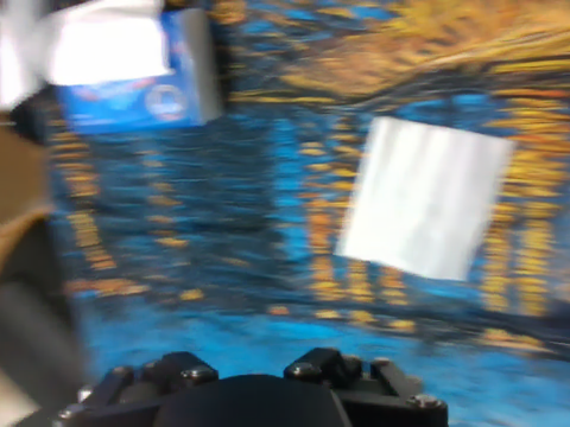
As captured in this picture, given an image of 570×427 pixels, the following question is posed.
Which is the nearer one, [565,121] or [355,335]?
[565,121]

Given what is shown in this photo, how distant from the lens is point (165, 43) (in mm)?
445

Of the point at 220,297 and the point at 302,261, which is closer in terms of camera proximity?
the point at 302,261

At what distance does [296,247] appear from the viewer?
1.735 feet

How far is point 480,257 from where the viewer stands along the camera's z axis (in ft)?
1.530

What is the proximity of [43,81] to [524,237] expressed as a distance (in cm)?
45.6

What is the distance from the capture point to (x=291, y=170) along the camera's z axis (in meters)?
0.497

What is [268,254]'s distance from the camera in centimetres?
54.4

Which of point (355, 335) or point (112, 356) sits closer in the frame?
point (355, 335)

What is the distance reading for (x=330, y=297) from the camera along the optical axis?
21.19 inches

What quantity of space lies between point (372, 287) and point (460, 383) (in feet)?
0.408

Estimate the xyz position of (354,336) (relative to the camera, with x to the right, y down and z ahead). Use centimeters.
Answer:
(7.0, 12.4, 54.6)

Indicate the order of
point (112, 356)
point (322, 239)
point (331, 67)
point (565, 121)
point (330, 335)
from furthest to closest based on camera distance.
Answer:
point (112, 356) > point (330, 335) > point (322, 239) > point (331, 67) > point (565, 121)

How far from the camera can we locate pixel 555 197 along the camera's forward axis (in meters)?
0.425

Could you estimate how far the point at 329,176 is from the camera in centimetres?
48.7

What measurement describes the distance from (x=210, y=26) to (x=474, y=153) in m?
0.248

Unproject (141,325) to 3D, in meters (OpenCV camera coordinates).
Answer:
(-0.176, 0.138, 0.655)

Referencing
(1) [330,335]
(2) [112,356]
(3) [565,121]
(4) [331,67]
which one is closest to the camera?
(3) [565,121]

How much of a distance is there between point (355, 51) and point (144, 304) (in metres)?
0.387

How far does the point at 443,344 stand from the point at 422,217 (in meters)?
0.131

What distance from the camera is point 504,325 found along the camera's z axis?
48.4cm

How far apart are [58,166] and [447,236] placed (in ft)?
1.397

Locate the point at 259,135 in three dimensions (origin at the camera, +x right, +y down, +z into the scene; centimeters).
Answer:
(-2.4, -7.2, 49.6)
